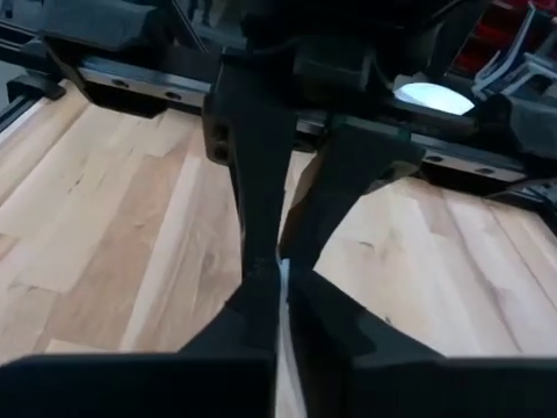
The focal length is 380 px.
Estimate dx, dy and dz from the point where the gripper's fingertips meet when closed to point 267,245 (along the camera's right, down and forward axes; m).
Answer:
(-0.005, -0.007, 0.014)

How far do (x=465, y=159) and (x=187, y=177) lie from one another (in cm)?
30.2

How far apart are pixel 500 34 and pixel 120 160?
12.459 ft

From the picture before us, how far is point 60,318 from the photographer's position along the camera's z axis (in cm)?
24.2

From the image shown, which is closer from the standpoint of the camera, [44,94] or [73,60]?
[73,60]

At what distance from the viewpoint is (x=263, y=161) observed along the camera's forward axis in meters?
0.121

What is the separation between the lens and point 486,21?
130.55 inches

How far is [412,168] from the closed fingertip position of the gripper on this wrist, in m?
0.056

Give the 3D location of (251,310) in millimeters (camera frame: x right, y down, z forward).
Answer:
(-5, 20, 73)

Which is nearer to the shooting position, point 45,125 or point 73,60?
point 73,60

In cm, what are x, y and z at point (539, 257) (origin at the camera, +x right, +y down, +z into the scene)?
(33.4, 6.2, 51.1)

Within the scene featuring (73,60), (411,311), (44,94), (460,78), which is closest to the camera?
(73,60)

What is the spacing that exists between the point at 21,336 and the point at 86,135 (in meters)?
0.235

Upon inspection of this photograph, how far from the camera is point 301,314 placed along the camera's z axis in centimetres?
8.6

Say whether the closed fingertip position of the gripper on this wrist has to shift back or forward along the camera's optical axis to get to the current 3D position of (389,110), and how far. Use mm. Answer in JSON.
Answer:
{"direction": "forward", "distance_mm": 26}

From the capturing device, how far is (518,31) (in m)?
3.169

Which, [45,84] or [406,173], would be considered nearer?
[406,173]

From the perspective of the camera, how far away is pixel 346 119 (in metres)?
0.134

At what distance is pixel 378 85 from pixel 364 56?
1.3 centimetres

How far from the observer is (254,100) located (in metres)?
0.117

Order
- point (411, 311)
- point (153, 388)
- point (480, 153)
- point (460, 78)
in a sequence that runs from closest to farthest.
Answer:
point (153, 388) < point (480, 153) < point (411, 311) < point (460, 78)

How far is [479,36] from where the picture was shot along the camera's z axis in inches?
133.41

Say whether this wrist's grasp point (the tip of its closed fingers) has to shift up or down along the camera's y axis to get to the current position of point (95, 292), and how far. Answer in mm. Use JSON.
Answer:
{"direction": "down", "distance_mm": 42}

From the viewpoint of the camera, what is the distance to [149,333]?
0.843 feet

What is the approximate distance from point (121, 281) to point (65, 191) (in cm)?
11.2

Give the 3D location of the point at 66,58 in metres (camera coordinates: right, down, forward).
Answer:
(-0.072, -0.051, 0.121)

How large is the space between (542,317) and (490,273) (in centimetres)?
6.3
